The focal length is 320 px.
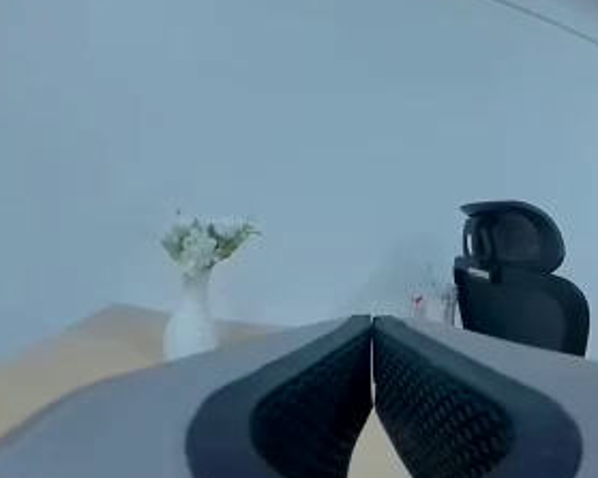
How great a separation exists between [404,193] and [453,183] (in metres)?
0.20

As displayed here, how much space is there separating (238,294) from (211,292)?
0.08 metres

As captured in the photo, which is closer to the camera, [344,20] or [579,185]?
[344,20]

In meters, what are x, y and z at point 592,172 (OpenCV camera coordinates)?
(1.314, -0.231, 1.072)

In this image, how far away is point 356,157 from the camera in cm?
100.1

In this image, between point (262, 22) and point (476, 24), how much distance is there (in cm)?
89.0

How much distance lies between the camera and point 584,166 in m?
1.07

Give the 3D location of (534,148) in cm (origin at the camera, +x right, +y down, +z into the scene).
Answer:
(94.3, -32.6, 104.5)

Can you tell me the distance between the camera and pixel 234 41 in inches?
37.64

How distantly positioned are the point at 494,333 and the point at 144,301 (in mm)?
975

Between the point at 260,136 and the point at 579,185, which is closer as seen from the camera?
the point at 260,136

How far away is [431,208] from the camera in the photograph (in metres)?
1.03

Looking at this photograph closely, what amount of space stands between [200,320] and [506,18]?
1.60 meters

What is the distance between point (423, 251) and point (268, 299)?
513mm

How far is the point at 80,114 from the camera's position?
3.087ft

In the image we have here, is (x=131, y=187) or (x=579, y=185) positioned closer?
(x=131, y=187)

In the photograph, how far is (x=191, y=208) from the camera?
0.98 m

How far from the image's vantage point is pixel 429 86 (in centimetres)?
100.4

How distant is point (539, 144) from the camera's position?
1045 millimetres

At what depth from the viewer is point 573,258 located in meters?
1.08

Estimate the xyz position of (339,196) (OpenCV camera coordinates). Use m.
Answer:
(0.125, -0.132, 1.006)
